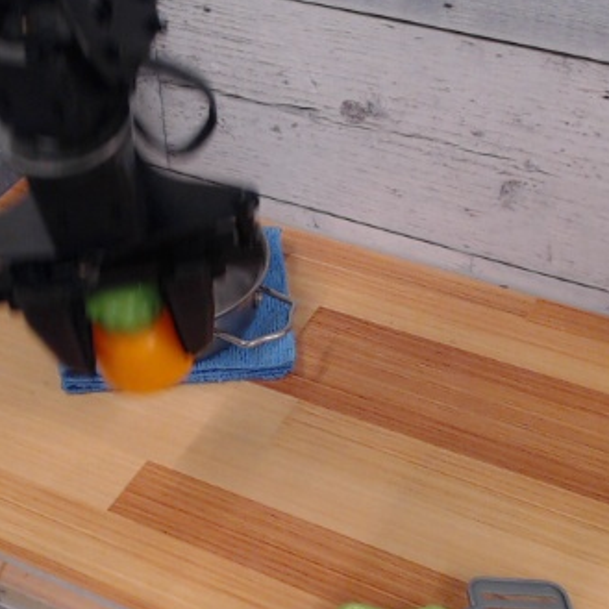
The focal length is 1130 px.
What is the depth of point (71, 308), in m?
0.395
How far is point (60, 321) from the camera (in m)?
0.379
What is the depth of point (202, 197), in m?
0.364
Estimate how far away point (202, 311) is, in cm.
38.6
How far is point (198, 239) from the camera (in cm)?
36.9
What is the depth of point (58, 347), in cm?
39.1
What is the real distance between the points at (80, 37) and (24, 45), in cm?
1.8
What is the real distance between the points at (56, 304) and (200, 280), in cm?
4.8
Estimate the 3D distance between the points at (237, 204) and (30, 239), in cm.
6.7
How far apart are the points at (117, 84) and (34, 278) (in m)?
0.089
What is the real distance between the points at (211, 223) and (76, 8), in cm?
9.8
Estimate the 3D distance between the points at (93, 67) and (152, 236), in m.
0.072
